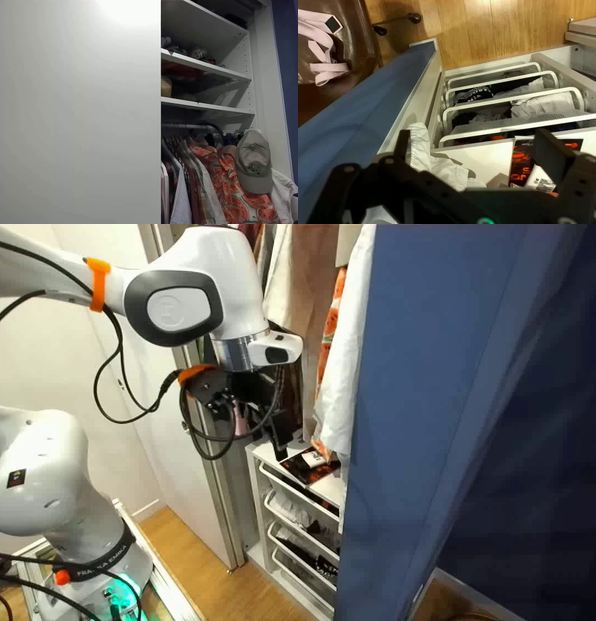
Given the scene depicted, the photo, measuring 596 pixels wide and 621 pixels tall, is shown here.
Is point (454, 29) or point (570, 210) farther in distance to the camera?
point (454, 29)

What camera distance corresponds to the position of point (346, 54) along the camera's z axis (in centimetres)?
100.9

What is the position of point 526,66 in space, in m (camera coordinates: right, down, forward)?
(0.367, -0.211, 1.099)

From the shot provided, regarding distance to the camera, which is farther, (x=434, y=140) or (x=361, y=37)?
(x=361, y=37)

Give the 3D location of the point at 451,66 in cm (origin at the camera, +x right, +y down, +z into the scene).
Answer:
(2.2, -26.1, 131.1)

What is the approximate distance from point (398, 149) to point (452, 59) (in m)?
1.208

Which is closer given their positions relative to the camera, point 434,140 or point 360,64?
point 434,140

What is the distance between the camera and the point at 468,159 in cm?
55.0

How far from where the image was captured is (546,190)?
1.791ft

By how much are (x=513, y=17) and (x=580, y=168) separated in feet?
4.012

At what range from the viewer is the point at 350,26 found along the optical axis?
97.2 cm

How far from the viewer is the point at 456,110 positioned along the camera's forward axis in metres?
0.758

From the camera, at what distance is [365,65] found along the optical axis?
42.38 inches

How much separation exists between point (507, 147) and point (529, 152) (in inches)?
2.00

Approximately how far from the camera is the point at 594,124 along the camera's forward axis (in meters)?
0.543

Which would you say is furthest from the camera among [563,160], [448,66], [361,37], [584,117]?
[448,66]

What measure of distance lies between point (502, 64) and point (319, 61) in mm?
906

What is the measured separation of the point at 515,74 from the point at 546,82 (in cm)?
19.6

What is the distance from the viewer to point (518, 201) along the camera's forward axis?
0.092 m

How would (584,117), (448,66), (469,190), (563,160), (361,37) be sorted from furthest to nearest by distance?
(448,66) → (361,37) → (584,117) → (563,160) → (469,190)

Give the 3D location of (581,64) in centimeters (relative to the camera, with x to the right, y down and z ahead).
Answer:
(66.1, -23.0, 118.4)

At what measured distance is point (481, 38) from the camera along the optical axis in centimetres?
124.0

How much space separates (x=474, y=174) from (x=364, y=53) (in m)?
0.797
